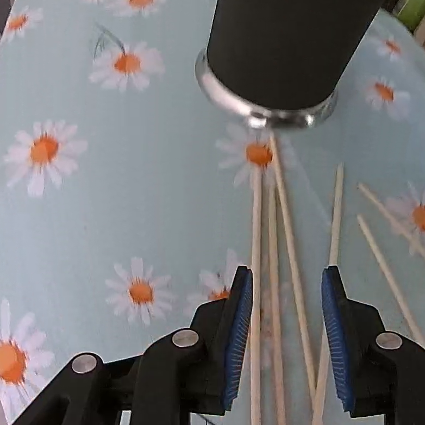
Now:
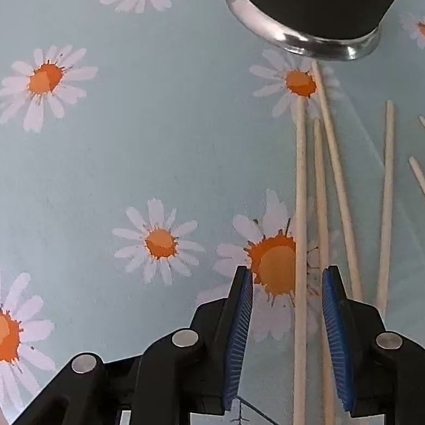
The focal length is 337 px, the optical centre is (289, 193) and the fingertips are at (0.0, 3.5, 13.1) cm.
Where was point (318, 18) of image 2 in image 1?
[274, 94]
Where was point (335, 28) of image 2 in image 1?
[290, 101]
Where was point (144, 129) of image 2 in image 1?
[127, 197]
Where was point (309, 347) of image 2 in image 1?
[263, 378]
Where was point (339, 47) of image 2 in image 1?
[296, 117]
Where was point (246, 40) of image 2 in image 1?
[212, 116]
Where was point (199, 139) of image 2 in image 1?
[172, 206]
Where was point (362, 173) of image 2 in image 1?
[310, 232]
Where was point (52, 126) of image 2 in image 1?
[51, 192]
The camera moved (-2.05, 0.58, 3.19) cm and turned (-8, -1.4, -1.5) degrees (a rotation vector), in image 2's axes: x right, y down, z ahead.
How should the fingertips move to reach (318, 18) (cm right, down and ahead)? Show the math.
In image 1: (274, 94)
Lens distortion: too large to triangulate
Depth by eye: about 18.0 cm
Right of the camera: about 1.7 cm
Down from the camera: about -10.4 cm
From the fingertips = (right, down, depth) - fingertips = (1.7, -10.4, 18.0) - (0.0, 3.5, 13.1) = (1.7, -13.9, 4.9) cm
Between the fingers? no
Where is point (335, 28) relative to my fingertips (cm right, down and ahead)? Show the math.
In image 1: (290, 101)
Lens distortion: too large to triangulate
Depth by eye: about 18.8 cm
Right of the camera: about 2.8 cm
Down from the camera: about -10.1 cm
From the fingertips = (right, down, depth) - fingertips = (2.8, -10.1, 18.8) - (0.0, 3.5, 13.1) = (2.8, -13.6, 5.7) cm
Between the fingers? no
